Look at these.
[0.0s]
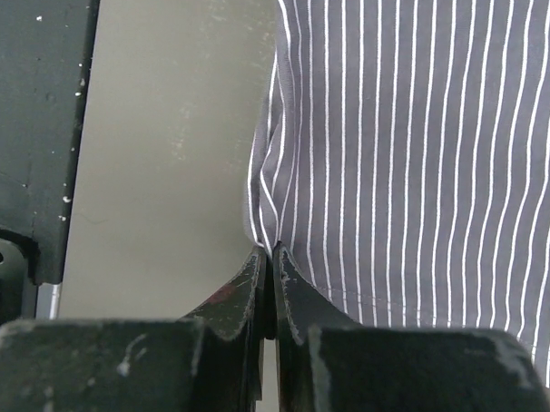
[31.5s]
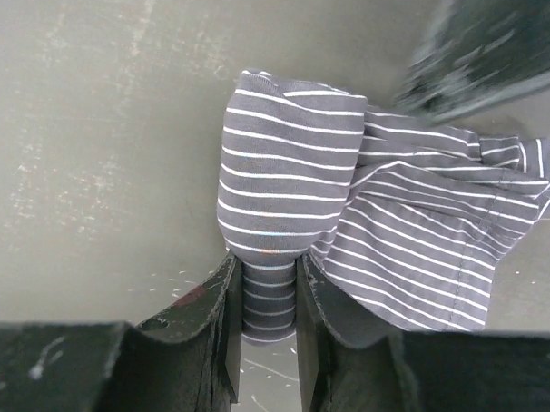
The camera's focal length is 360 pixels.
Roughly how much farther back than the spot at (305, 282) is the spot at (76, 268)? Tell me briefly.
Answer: The spot at (76, 268) is 1.6 inches farther back.
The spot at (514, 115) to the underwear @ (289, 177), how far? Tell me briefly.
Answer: roughly 5.2 inches
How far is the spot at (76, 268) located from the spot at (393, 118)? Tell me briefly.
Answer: roughly 5.7 inches
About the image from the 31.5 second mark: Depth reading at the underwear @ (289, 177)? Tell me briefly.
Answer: Its depth is about 5.0 inches.
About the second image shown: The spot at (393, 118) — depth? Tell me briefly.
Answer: Somewhere near 5.7 inches.
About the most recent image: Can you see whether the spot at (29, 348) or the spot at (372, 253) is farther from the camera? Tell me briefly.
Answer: The farther one is the spot at (372, 253).
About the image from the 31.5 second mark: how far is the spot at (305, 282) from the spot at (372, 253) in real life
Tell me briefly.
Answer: I get 2.5 inches.
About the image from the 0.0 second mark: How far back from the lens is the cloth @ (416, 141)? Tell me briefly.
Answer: Looks like 5.8 inches.
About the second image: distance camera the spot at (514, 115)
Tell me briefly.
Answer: Depth: 7.0 inches.
